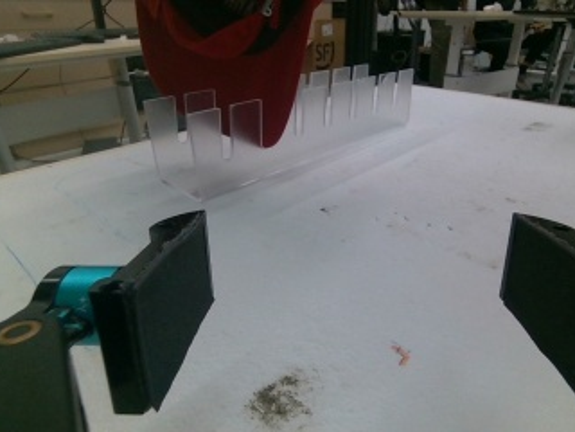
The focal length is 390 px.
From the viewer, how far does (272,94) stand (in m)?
0.303

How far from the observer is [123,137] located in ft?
6.794

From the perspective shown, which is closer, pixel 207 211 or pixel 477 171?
pixel 207 211

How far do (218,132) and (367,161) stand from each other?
15.4 centimetres

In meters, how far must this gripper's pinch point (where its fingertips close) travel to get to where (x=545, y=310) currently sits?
0.051

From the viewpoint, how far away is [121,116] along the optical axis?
1.952m

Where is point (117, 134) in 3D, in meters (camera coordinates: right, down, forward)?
(-0.892, -0.433, 2.134)

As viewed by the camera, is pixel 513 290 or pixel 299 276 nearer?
pixel 513 290

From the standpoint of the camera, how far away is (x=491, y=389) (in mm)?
151

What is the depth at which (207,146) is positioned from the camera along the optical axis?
0.292 meters

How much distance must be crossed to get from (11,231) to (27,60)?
3.908 ft

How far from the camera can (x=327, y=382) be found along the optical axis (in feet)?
0.524

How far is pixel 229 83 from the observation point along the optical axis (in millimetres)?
308

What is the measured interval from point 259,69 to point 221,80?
0.033 m

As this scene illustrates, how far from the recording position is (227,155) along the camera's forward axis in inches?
12.16

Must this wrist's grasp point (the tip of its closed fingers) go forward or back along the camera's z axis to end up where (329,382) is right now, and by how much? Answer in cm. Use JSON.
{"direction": "forward", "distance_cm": 4.7}

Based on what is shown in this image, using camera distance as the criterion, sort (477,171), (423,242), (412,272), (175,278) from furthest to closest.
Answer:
(477,171) → (423,242) → (412,272) → (175,278)

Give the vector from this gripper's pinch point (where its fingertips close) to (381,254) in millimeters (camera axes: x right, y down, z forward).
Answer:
(40, 16, 124)

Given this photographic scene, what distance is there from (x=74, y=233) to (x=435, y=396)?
245 millimetres

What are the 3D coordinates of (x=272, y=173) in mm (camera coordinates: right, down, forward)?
(-13, -38, 350)

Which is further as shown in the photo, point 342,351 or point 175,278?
point 342,351

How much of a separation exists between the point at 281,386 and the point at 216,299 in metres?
0.065

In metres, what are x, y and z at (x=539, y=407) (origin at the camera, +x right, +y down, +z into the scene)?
(0.098, 0.074, 0.143)

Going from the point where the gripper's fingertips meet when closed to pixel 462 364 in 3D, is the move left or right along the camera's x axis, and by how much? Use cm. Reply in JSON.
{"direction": "right", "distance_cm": 5.7}

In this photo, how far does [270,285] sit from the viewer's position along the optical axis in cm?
21.7

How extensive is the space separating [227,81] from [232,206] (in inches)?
3.81

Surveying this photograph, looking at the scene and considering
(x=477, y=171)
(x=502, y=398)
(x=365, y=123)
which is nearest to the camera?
(x=502, y=398)
